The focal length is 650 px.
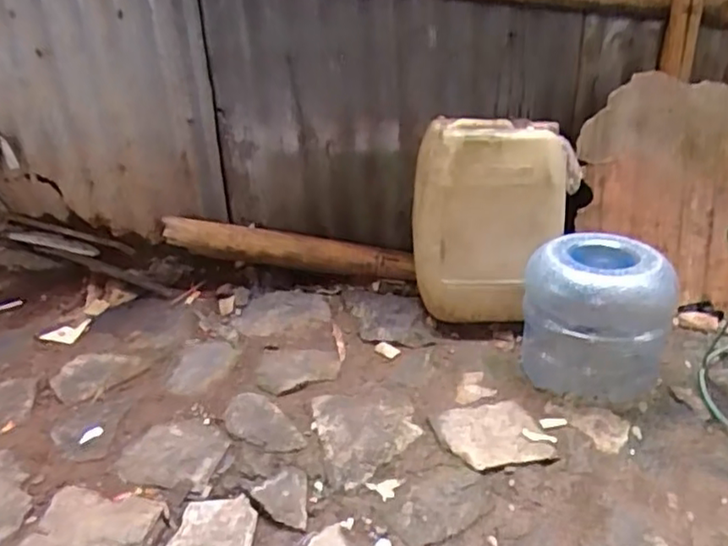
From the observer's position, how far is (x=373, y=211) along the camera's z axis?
158.2 centimetres

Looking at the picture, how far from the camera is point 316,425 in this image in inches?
43.42

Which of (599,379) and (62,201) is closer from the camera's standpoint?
(599,379)

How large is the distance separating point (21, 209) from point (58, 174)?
0.138m

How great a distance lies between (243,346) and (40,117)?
2.059ft

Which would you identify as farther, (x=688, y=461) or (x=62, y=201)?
(x=62, y=201)

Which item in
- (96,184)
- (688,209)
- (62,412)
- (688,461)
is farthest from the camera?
(96,184)

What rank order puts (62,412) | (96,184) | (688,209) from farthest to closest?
(96,184) > (688,209) > (62,412)

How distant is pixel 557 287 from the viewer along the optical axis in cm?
109.4

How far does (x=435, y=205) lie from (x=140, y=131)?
2.077 ft

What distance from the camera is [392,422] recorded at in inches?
43.06

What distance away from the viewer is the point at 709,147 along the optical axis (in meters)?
1.317

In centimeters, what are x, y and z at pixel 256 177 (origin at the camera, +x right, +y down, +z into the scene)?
(-23.0, -20.5, 142.7)

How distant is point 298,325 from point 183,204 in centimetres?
38.4

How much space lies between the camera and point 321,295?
1397 mm

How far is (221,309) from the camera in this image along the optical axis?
4.548 feet

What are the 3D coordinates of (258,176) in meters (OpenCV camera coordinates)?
(-0.226, -0.208, 1.423)

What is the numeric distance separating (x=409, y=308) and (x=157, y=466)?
567 mm

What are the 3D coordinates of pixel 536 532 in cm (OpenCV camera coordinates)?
(25.1, 37.8, 93.7)

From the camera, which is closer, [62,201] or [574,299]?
[574,299]

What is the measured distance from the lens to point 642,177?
4.417 feet

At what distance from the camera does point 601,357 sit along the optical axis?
1.095m

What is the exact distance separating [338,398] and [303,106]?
1.948 ft
